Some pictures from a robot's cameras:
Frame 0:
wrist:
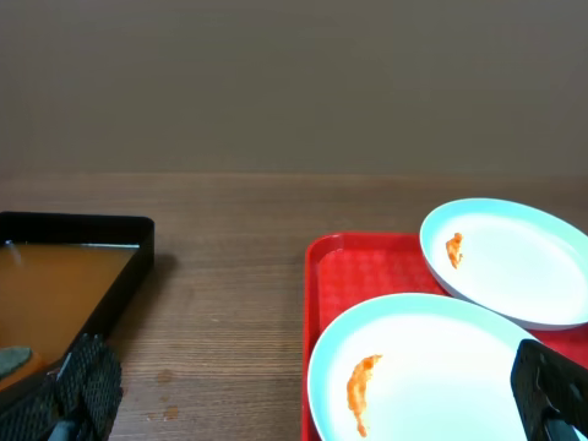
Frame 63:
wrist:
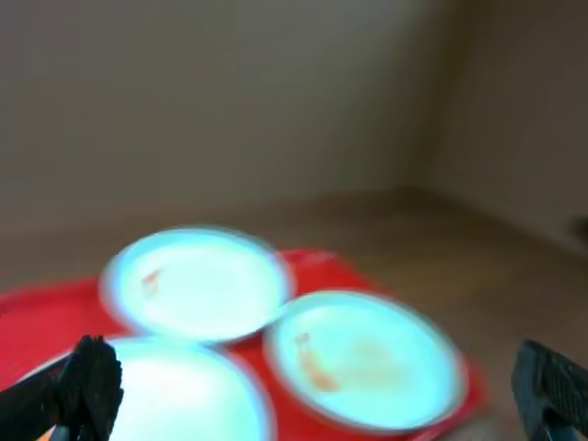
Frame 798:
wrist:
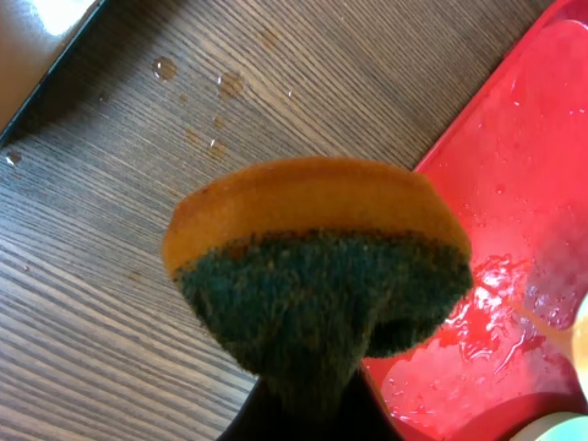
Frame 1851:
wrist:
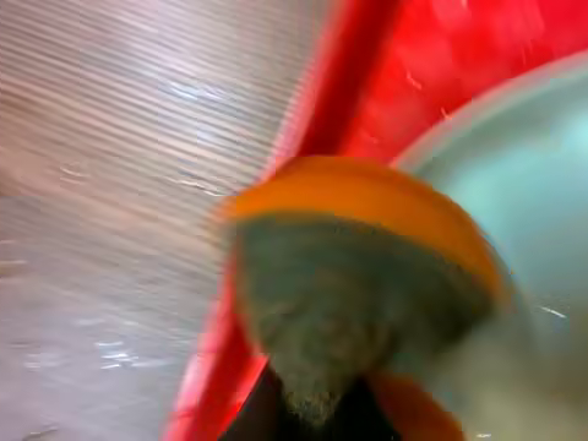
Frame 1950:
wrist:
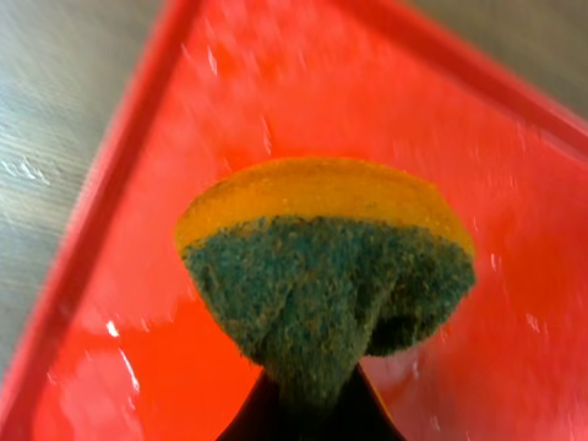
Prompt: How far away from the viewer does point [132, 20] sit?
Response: 19.4 cm

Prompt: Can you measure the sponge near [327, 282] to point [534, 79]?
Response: 27.9 cm

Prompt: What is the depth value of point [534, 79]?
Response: 26.8 cm

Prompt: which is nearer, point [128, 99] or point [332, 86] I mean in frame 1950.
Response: Point [128, 99]

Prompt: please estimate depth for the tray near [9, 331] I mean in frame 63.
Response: 35.3 cm

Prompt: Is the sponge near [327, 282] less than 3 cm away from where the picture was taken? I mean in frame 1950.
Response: No

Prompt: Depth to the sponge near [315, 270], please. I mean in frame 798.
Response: 6.5 cm

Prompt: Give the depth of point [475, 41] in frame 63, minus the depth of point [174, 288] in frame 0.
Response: 53.2 cm

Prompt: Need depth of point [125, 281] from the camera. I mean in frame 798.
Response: 20.7 cm

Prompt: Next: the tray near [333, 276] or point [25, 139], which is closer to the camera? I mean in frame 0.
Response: The tray near [333, 276]

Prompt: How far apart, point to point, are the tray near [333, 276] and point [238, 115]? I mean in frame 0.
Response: 29.9 cm

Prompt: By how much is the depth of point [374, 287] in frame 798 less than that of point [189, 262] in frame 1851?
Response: 6.1 cm

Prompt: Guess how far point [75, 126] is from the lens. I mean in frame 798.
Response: 18.1 cm

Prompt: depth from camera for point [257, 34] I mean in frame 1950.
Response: 21.0 cm

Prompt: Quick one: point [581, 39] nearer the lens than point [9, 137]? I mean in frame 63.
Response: No

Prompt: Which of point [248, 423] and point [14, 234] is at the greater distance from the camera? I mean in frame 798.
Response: Point [14, 234]

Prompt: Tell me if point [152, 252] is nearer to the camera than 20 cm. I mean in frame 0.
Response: No

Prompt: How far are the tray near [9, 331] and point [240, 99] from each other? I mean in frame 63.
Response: 46.0 cm

